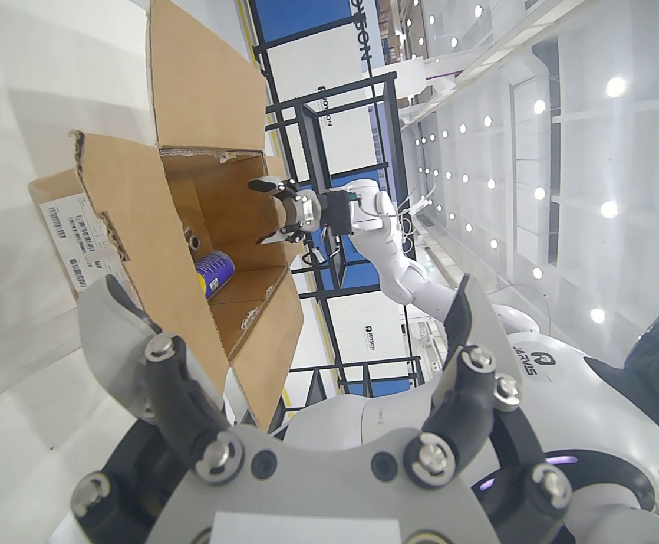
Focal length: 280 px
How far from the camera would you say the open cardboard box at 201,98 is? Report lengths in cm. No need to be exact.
28

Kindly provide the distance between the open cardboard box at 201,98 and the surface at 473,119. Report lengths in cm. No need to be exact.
636

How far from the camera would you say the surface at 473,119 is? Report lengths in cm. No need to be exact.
525

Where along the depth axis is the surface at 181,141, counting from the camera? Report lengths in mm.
259

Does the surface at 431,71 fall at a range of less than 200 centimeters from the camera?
no

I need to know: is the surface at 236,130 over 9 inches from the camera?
yes

